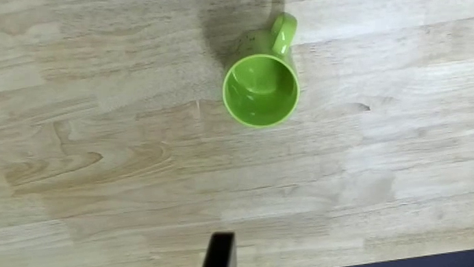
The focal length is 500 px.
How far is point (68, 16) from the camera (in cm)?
59.3
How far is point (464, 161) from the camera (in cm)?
72.3
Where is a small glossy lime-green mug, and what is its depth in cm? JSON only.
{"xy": [259, 85], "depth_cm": 63.9}
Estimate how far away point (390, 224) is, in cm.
78.3
